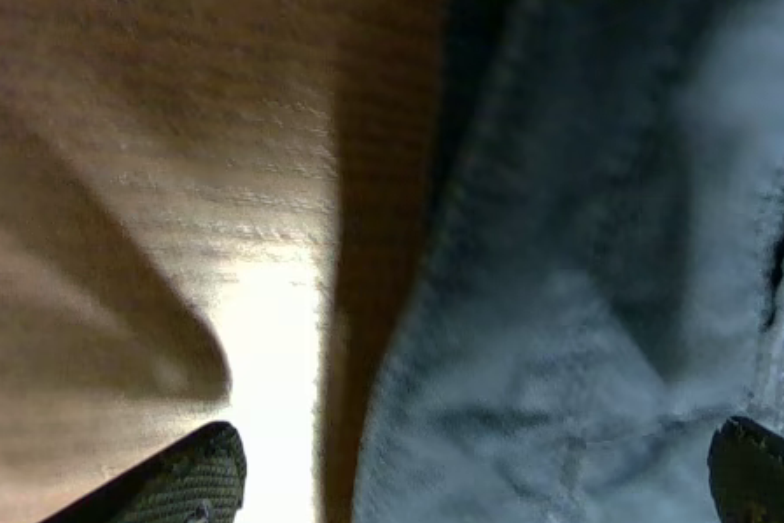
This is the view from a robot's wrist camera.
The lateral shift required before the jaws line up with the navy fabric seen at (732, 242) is 5.8 centimeters to the right.
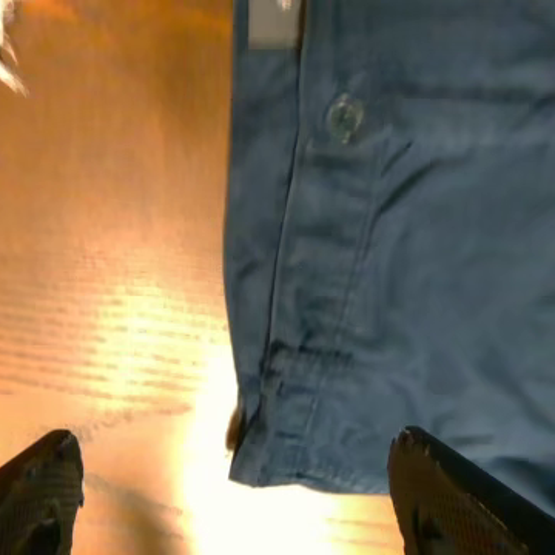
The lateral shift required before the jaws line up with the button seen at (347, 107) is 5.1 centimeters to the right.
